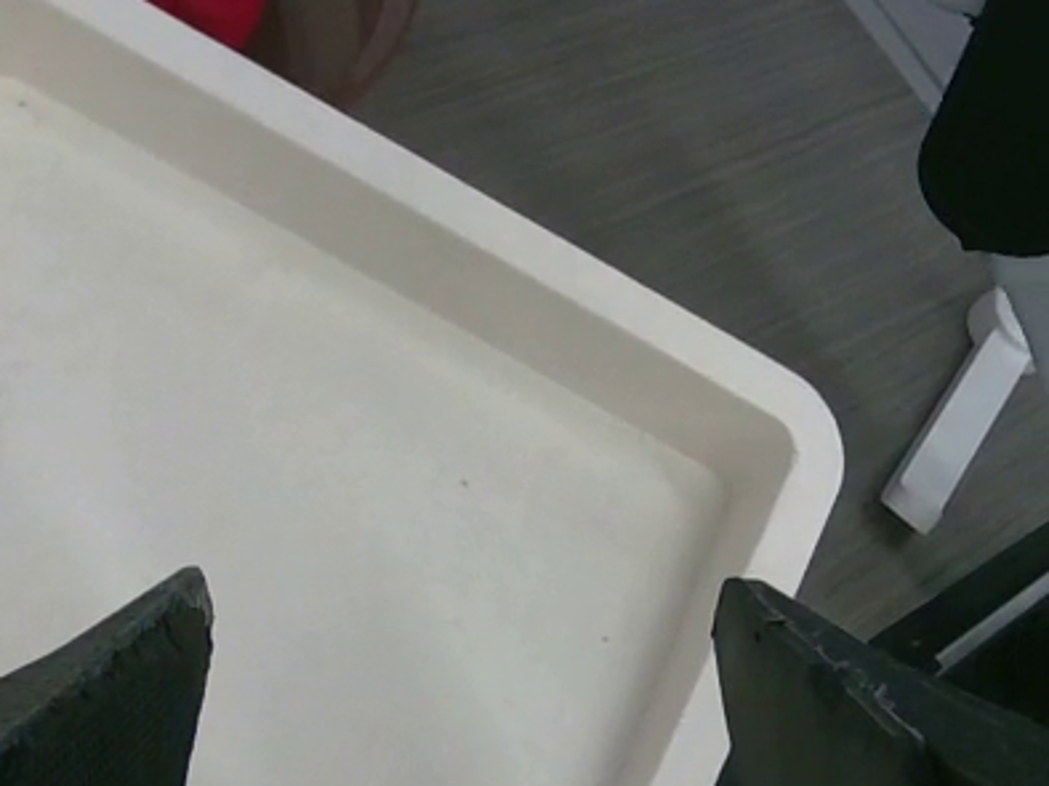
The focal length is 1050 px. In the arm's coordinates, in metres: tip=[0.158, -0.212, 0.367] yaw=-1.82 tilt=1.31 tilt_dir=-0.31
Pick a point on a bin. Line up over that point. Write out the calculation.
Bin: at (443, 225)
Where the gripper would land: (360, 734)
Error right in the picture ≈ 0.009 m
Error up in the picture ≈ 0.120 m
Picture right, in the arm's axes = (cos(yaw), sin(yaw)) = (cos(-1.82), sin(-1.82)) = (-0.247, -0.969)
Picture up, in the arm's axes = (-sin(yaw), cos(yaw)) = (0.969, -0.247)
Move = error right × picture right + error up × picture up = 0.009 × (-0.247, -0.969) + 0.120 × (0.969, -0.247) = (0.114, -0.038) m
Goal = tip + move = (0.158, -0.212) + (0.114, -0.038) = (0.272, -0.250) m
Length of the move = √(0.114² + (-0.038)²) = 0.120 m
Already lined up (within 0.02 m)? 0.120 ≥ 0.02, so no
